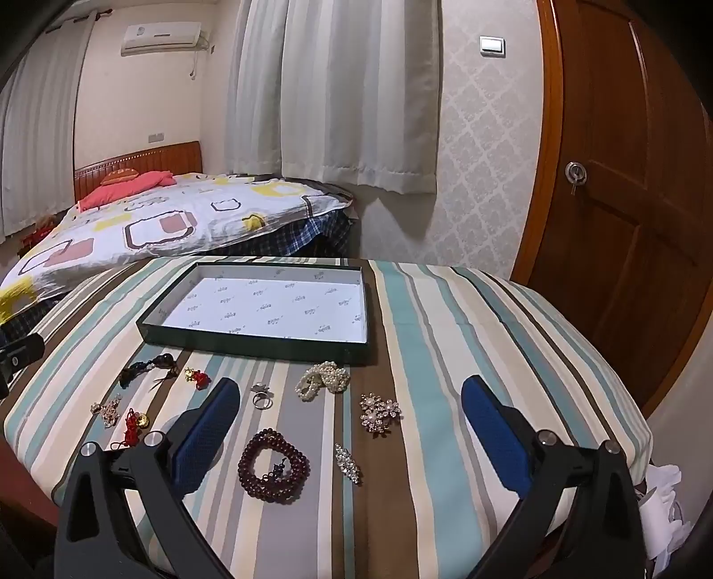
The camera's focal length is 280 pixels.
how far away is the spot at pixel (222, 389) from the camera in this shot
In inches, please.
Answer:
3.7 in
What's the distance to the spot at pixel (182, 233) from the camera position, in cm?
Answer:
74.3 cm
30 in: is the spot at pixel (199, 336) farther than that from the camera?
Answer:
no
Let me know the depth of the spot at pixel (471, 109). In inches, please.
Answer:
25.7 in
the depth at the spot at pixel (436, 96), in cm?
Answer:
69.3 cm
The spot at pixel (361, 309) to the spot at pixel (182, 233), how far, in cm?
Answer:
68.0 cm
